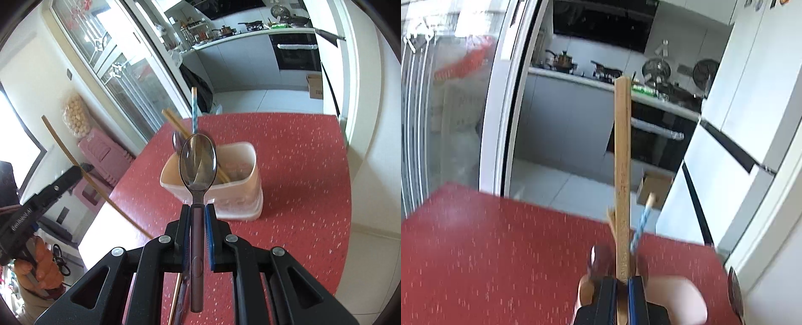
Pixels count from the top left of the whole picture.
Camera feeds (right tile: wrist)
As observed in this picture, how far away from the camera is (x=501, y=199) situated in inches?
23.87

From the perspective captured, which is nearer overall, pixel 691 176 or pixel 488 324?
pixel 488 324

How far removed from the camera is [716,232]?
70.3 cm

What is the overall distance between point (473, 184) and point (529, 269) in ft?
1.211

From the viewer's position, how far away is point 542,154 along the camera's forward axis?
211.1cm

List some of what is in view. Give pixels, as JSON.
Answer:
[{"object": "wooden chopstick", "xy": [622, 165]}]

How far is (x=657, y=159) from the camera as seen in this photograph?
1.988m

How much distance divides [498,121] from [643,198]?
151.6 cm

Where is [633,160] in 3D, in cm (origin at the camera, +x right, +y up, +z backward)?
(24.9, 1.3, -201.7)

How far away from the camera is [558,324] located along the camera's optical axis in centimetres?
32.9

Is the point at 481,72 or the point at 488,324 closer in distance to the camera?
the point at 488,324

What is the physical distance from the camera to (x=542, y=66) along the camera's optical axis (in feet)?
6.735

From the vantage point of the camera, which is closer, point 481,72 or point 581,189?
point 481,72

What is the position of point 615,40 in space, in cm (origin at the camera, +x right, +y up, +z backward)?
(10.8, 111.2, -217.7)

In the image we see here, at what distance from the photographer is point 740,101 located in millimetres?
834

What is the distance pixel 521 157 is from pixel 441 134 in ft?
4.839

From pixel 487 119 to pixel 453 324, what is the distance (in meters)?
0.439

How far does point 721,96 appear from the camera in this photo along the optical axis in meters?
1.095
